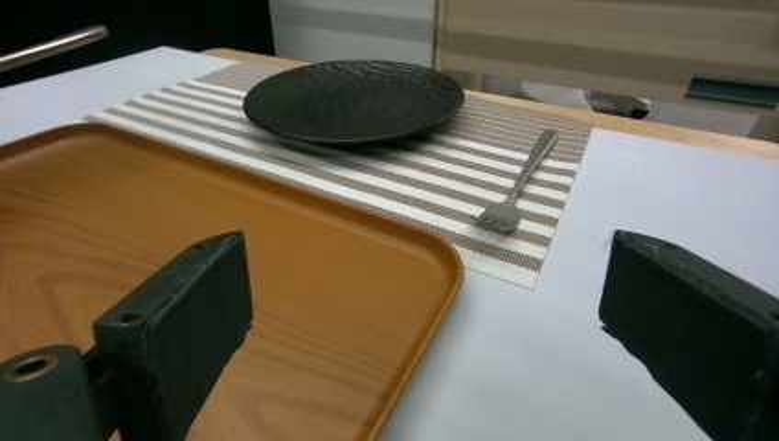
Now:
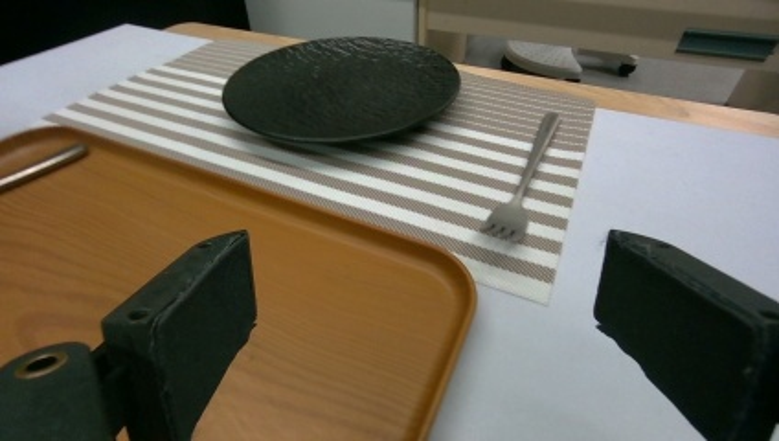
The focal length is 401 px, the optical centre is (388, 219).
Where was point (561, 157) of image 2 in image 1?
[556, 166]
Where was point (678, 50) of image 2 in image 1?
[688, 95]
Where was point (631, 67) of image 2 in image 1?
[643, 111]
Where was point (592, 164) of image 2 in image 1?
[586, 174]
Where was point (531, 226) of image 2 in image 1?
[523, 223]
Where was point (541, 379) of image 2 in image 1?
[521, 351]
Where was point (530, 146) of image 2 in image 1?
[526, 156]
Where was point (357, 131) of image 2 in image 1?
[364, 136]
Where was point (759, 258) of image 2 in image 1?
[743, 259]
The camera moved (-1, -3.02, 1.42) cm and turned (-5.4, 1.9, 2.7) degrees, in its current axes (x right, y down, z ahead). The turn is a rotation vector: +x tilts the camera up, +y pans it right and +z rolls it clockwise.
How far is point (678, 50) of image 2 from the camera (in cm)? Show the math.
Same point in image 1: (688, 95)
Lens distortion: small
With the camera's turn undone = (688, 95) rotated by (5.4, -1.9, -2.7) degrees = (671, 42)
Disparity in y = 42 - 50 = -8 px, too small to triangulate
Estimated depth ≈ 115.0 cm
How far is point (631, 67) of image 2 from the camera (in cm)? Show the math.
Same point in image 1: (643, 111)
Lens distortion: small
With the camera's turn undone = (643, 111) rotated by (5.4, -1.9, -2.7) degrees = (626, 60)
Disparity in y = 60 - 67 = -7 px, too small to triangulate
Estimated depth ≈ 179.9 cm
